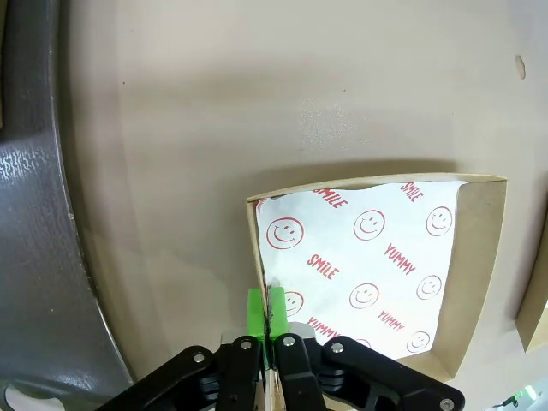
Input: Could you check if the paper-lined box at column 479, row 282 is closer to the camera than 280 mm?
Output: yep
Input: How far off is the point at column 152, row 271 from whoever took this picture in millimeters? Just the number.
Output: 160
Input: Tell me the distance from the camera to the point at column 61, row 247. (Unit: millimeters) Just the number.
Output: 147
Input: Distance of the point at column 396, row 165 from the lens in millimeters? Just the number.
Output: 152
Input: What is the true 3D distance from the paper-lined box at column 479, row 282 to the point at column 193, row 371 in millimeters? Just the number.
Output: 159
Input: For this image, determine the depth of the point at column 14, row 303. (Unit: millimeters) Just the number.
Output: 156
